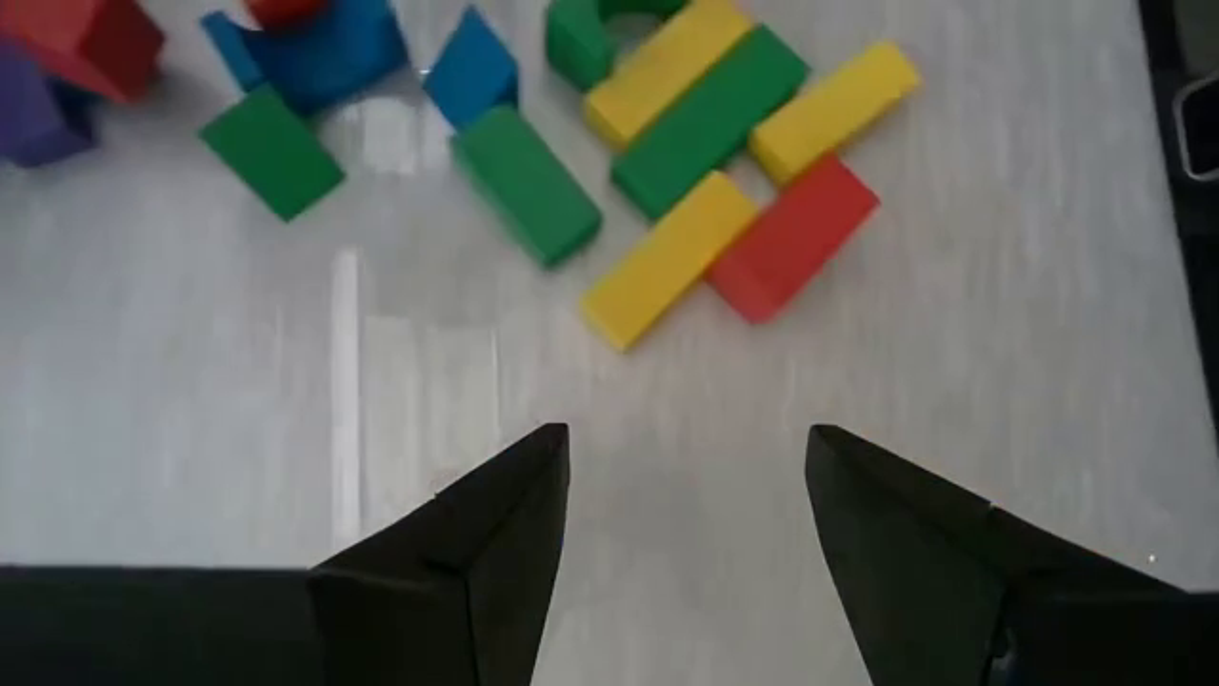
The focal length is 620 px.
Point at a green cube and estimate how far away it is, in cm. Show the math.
Location: (259, 136)
Opposite edges: (244, 181), (305, 124)
Size in the image = sqrt((305 - 244)^2 + (181 - 124)^2) = 83 px
Actual size ≈ 3.0 cm
Depth = focal length * actual size / size in the image = 620 * 3.0 / 83 = 22.4 cm
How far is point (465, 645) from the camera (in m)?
0.062
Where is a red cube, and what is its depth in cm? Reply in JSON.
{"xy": [96, 40], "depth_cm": 19.6}
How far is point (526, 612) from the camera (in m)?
0.081
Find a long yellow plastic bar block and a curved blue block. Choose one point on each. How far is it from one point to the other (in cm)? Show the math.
Long yellow plastic bar block: at (696, 231), depth ≈ 23.3 cm
Curved blue block: at (324, 58), depth ≈ 23.5 cm
Offset across the image ≈ 15.7 cm
Depth offset = 23.5 - 23.3 = 0.2 cm
Total distance = sqrt(offset across the image^2 + depth offset^2) = sqrt(15.7^2 + 0.2^2) = 15.7 cm
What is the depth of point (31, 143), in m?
0.214
